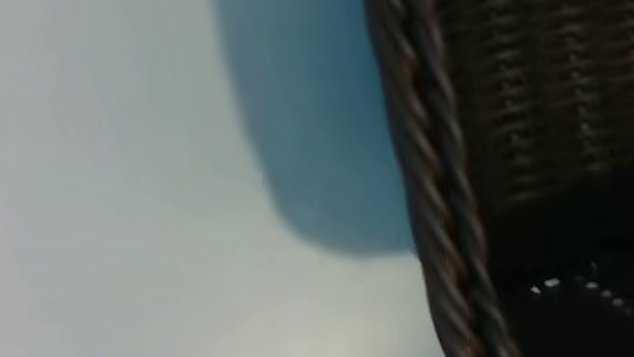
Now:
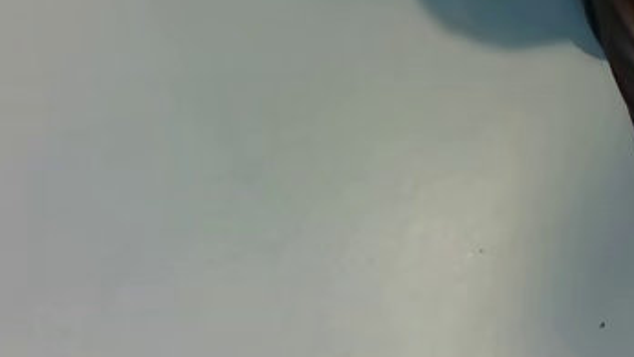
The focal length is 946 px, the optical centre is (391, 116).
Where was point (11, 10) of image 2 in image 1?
out of view
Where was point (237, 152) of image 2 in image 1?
[92, 342]
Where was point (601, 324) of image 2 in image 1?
out of view
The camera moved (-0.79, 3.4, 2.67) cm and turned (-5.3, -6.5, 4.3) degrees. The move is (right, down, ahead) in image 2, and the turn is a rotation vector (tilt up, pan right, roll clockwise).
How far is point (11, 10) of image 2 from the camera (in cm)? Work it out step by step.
Same point in image 1: out of view, so can't triangulate
Estimated depth: about 23.3 cm
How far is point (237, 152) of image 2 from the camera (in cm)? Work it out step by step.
Same point in image 1: (92, 342)
Lens distortion: small
With the camera's turn undone = (92, 342) rotated by (5.3, 6.5, -4.3) degrees = (224, 263)
Shift in y = 263 - 152 = 111 px
Pixels from centre = 263 - 116 = 147 px
Depth = (focal length * move down - pixels from centre * move ahead) / shift = (946 * 3.4 - 147 * 2.67) / 111 = (3216.4 - 392.49) / 111 = 2823.91 / 111 = 25.4 cm
